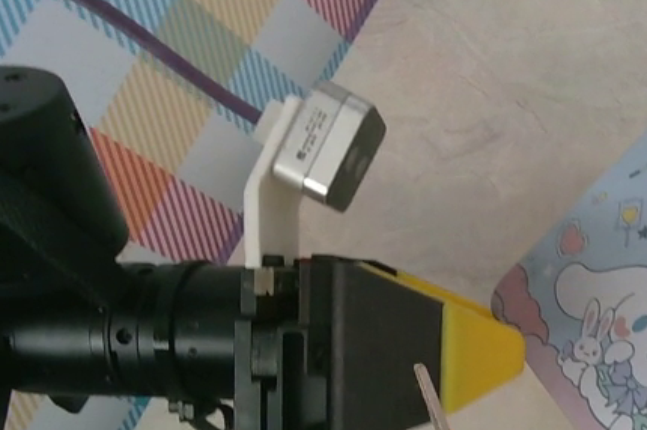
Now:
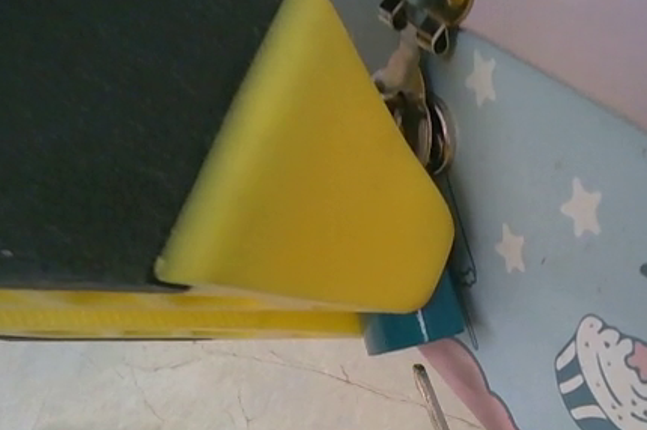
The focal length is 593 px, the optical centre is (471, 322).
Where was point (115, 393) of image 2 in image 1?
out of view
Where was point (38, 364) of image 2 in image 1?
out of view
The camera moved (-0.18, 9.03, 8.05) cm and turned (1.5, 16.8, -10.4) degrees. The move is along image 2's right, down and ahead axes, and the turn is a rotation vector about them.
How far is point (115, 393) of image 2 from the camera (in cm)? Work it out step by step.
Match in image 1: out of view, so can't triangulate
Depth ≈ 23.7 cm
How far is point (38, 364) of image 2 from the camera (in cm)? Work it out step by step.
Match in image 1: out of view, so can't triangulate
Depth ≈ 26.0 cm
